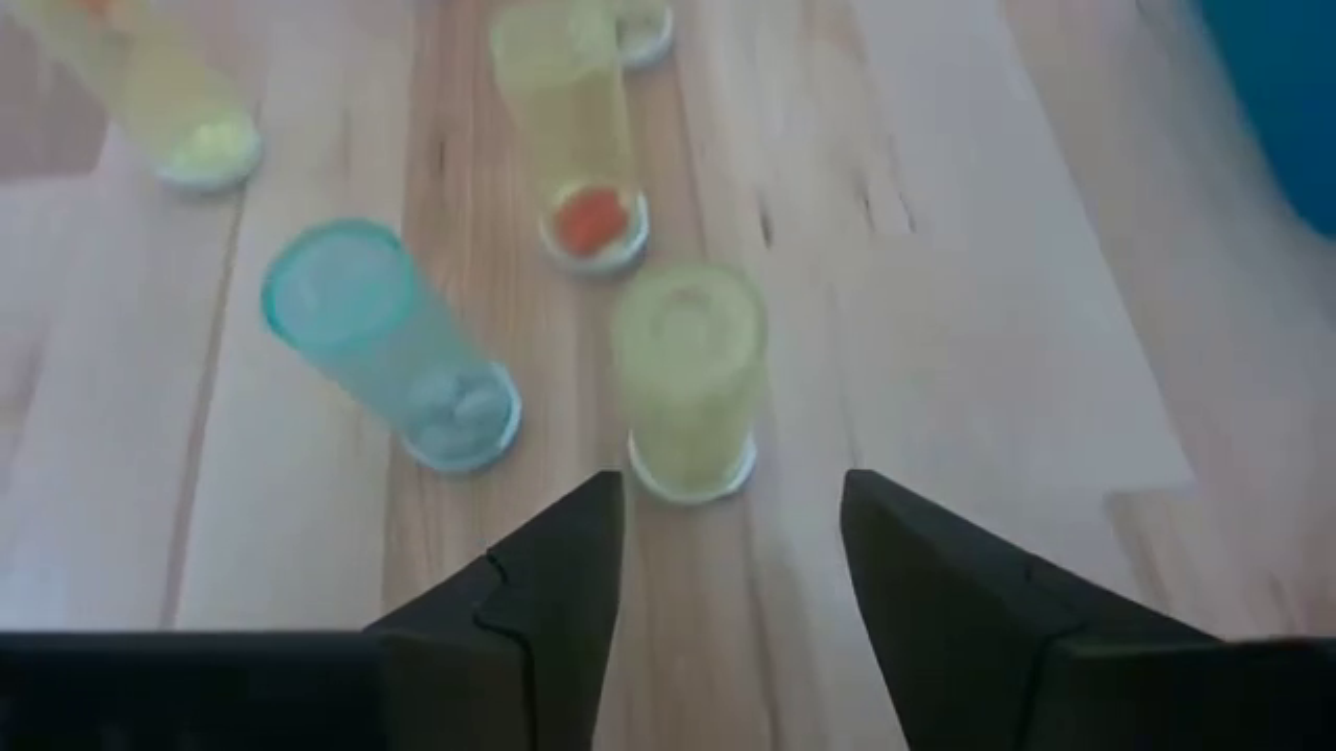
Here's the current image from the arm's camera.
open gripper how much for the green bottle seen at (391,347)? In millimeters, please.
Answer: 22 millimeters.
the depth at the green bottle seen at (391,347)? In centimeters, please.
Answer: 10.2 centimeters.
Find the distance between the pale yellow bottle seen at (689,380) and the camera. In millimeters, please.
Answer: 95 millimeters.
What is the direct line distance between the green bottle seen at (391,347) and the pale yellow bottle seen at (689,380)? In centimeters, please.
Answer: 4.5 centimeters.
